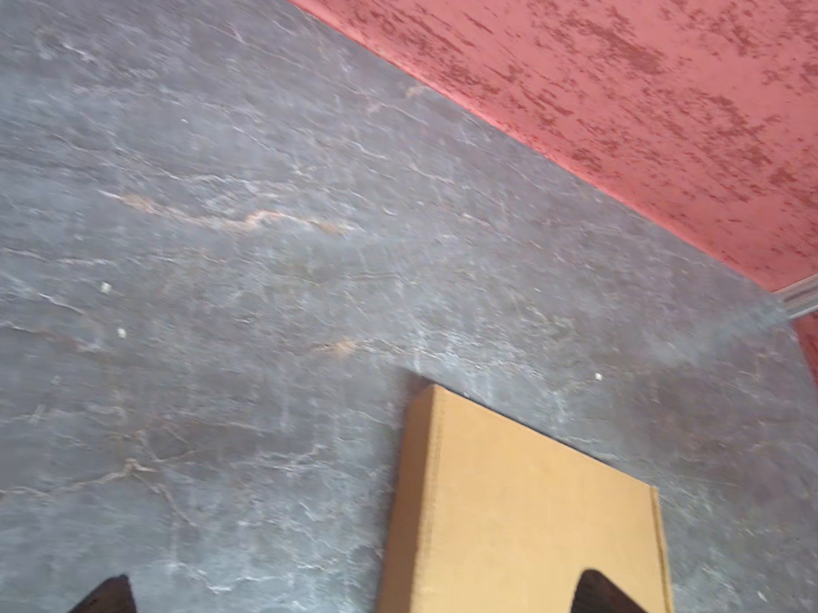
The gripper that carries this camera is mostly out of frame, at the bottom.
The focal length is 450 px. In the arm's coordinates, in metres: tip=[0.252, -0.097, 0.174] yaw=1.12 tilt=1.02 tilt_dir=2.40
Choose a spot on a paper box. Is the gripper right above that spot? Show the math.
Paper box: at (513, 541)
Going straight down, the gripper lands at: (210, 600)
Offset right in the picture ≈ 0.168 m
Offset up in the picture ≈ 0.027 m
Picture right, in the arm's axes = (cos(yaw), sin(yaw)) = (cos(1.12), sin(1.12)) = (0.436, 0.900)
Picture up, in the arm's axes = (-sin(yaw), cos(yaw)) = (-0.900, 0.436)
Move = offset right × picture right + offset up × picture up = 0.168 × (0.436, 0.900) + 0.027 × (-0.900, 0.436) = (0.049, 0.163) m
Goal = tip + move = (0.252, -0.097) + (0.049, 0.163) = (0.301, 0.066) m
Length of the move = √(0.049² + 0.163²) = 0.170 m
Lined up (within 0.02 m)? 0.170 ≥ 0.02, so no
